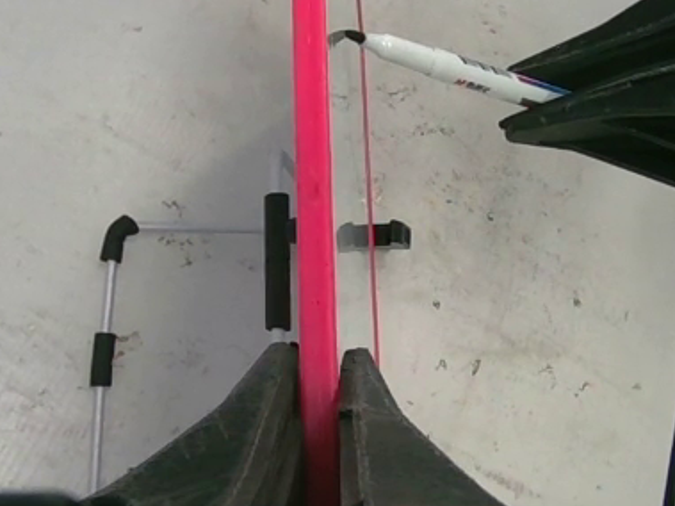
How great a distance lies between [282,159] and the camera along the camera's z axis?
0.459m

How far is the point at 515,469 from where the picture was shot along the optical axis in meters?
0.455

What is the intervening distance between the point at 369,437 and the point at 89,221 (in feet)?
1.105

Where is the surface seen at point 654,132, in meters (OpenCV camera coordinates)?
(0.116, -0.044, 0.280)

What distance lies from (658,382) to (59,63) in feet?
1.404

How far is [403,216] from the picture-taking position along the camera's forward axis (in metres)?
0.480

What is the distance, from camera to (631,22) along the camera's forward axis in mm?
270

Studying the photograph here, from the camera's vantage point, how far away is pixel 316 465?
114 millimetres

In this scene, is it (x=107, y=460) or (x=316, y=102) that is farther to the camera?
(x=107, y=460)

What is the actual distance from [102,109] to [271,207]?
106 millimetres

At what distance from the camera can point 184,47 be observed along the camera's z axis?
0.457 metres

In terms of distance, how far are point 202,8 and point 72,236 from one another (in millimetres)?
166

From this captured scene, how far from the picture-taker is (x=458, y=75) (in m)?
0.268

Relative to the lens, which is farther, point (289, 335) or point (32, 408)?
point (289, 335)

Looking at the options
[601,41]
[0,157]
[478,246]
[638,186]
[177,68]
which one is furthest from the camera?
[638,186]

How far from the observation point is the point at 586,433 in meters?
0.483

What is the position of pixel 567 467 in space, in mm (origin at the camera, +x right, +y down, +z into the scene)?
(142, 133, 469)

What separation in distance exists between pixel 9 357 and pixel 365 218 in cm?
21.3

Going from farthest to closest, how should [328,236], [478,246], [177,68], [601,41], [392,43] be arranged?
[478,246] → [177,68] → [601,41] → [392,43] → [328,236]

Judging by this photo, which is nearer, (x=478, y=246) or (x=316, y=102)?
(x=316, y=102)

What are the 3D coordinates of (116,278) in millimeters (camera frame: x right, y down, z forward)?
(-113, 13, 398)

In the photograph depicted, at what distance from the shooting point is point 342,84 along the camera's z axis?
49.4cm

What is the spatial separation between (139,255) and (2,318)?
0.074 m
